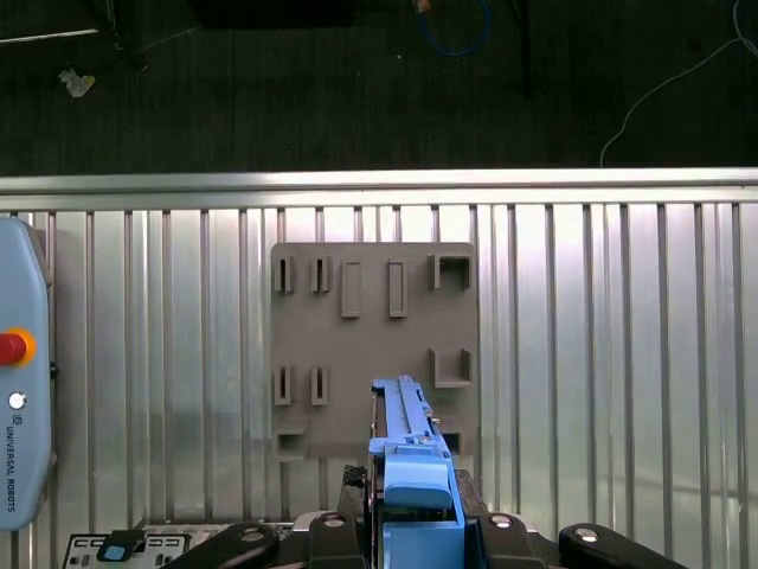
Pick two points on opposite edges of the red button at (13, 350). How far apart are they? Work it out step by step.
True span: about 2.7 cm
Edge pixels: (13, 333), (13, 363)
Span in pixels = 363 - 333 = 30 px
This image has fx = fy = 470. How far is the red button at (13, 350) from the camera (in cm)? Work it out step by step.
Depth = focal length * true span / span in pixels = 470 * 2.7 / 30 = 42.3 cm
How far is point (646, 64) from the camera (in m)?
1.330
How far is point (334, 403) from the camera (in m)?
0.471
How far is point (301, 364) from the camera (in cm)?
47.1
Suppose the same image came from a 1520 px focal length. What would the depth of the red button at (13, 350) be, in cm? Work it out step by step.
Depth = focal length * true span / span in pixels = 1520 * 2.7 / 30 = 136.8 cm
